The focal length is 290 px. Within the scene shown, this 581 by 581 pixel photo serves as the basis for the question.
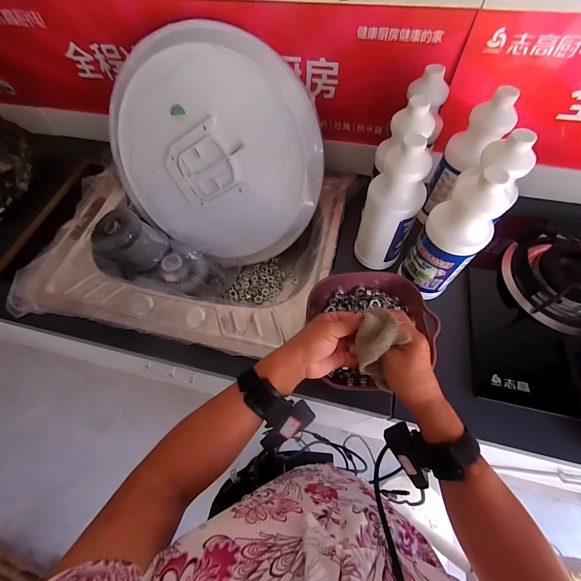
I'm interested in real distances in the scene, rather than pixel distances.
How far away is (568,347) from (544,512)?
1.01 m

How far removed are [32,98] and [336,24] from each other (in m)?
0.76

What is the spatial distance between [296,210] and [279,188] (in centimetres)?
5.6

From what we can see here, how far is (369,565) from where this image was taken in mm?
217

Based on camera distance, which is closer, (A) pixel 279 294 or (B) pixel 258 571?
(B) pixel 258 571

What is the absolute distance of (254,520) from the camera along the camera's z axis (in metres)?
0.25

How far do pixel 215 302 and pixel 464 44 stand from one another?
0.57 meters

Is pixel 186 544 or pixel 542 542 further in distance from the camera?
pixel 542 542

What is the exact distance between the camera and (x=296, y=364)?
0.37 m

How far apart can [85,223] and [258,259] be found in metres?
0.38

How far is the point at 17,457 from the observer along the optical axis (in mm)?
1143

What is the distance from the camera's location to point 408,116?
408mm

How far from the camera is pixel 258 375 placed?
0.35 meters

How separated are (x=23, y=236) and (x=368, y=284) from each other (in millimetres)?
751

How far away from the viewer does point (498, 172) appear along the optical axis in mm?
321

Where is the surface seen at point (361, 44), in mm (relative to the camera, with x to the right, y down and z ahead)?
(115, -399, 469)

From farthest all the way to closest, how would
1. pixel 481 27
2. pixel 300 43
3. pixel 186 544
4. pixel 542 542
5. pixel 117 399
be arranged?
1. pixel 117 399
2. pixel 300 43
3. pixel 481 27
4. pixel 542 542
5. pixel 186 544

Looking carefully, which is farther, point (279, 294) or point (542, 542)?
point (279, 294)

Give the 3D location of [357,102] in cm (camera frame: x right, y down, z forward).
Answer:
(12.8, -35.8, 55.0)

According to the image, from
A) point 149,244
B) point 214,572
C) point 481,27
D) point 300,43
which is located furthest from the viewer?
point 149,244

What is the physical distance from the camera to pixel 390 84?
51.2 centimetres

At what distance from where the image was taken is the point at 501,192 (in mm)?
334

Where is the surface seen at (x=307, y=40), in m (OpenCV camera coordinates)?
(0.029, -0.421, 0.488)
